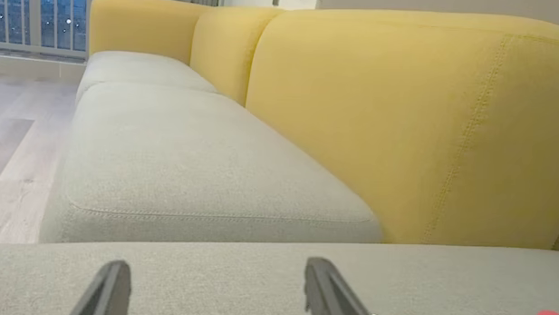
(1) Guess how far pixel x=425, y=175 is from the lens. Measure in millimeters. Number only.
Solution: 743
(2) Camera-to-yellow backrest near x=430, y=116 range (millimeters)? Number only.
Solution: 747
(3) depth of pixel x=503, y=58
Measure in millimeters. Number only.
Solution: 690
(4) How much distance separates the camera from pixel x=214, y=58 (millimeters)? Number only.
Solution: 1960
